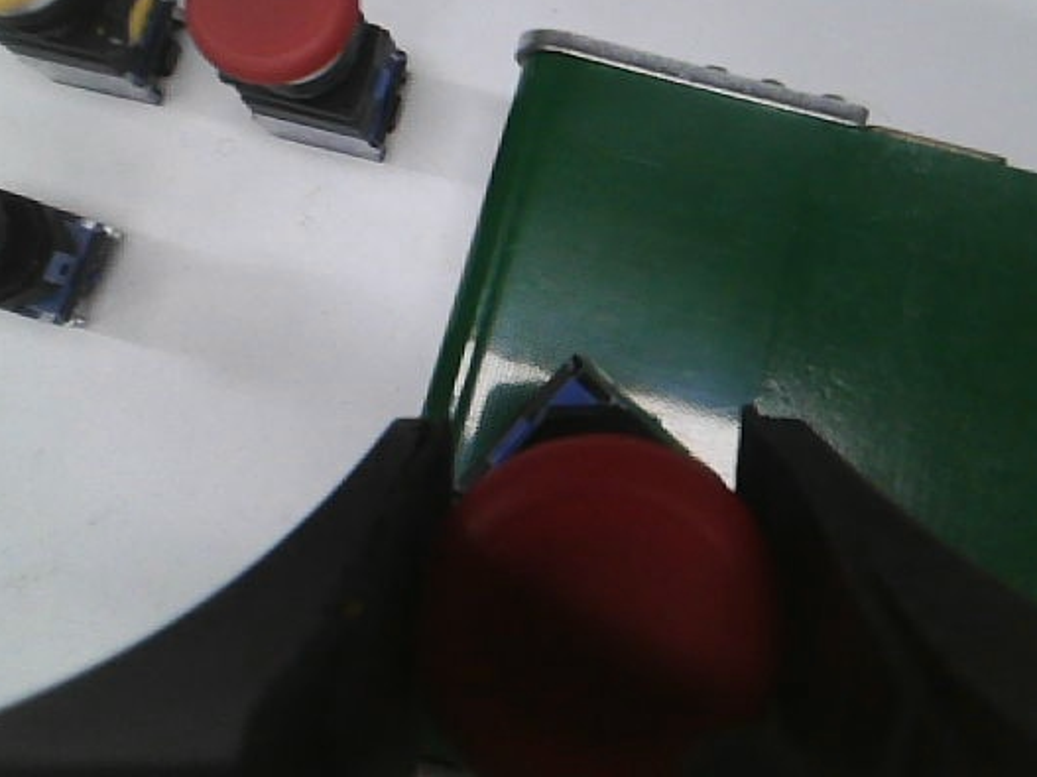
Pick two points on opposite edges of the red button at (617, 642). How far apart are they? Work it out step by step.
Actual size ≈ 3.5 cm
Edges: (455, 505), (721, 730)
Apparent size = √((721 − 455)² + (730 − 505)²) = 348 px
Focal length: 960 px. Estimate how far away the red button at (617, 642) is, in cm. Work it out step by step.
Distance from the camera = focal length × actual size / apparent size = 960 × 3.5 / 348 = 9.7 cm
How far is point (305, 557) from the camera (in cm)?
8.5
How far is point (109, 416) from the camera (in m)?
0.27
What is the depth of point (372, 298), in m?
0.28
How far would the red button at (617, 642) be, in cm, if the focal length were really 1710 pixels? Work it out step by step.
Distance from the camera = focal length × actual size / apparent size = 1710 × 3.5 / 348 = 17.2 cm
